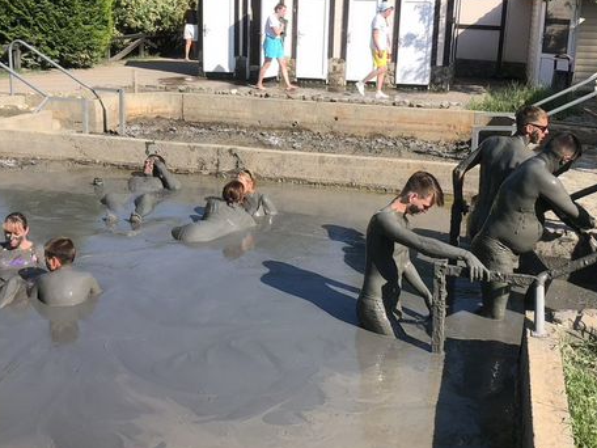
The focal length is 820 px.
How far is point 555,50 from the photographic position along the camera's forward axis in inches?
821

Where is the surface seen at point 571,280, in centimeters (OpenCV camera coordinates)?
(294, 61, 878)

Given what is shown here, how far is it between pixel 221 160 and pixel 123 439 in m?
7.37

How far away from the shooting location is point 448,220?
36.0 ft

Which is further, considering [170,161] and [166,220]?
[170,161]

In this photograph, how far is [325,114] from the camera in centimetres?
1600

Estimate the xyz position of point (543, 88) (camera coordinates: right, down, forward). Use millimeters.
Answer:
(5500, -3036, 18223)

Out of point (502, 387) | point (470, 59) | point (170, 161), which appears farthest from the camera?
point (470, 59)

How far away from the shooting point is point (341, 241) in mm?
10036

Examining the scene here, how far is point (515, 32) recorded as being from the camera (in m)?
25.6

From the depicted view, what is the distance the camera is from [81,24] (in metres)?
23.5

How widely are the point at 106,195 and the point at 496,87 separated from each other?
47.4ft

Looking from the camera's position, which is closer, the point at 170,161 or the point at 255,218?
the point at 255,218

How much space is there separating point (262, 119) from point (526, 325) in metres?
11.1

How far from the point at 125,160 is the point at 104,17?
12.9 meters

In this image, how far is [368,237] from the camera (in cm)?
682

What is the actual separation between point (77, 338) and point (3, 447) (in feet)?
5.92

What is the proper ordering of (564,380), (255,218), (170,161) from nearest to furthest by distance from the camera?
1. (564,380)
2. (255,218)
3. (170,161)

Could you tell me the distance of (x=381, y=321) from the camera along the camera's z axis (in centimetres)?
711

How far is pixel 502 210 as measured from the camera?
695 centimetres

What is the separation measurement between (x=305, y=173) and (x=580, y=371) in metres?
7.22

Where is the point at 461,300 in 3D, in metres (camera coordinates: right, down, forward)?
(1.64, 0.77, 8.20)
